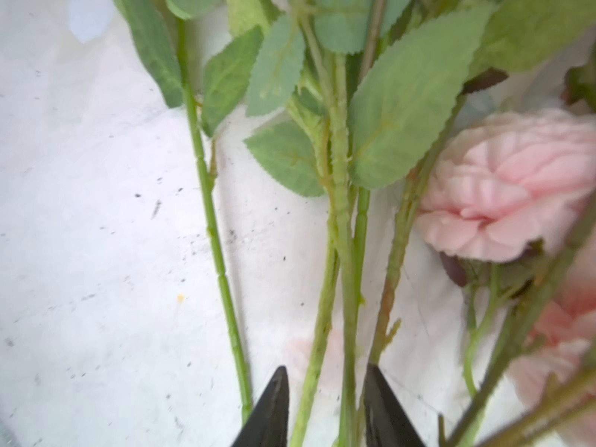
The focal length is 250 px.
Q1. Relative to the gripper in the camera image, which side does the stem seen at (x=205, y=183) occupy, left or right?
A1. left

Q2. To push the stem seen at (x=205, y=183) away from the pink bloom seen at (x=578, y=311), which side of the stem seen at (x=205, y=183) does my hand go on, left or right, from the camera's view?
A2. right

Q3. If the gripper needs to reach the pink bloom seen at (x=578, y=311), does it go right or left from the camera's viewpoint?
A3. right

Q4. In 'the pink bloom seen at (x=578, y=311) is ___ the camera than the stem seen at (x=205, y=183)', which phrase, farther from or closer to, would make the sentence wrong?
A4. farther from

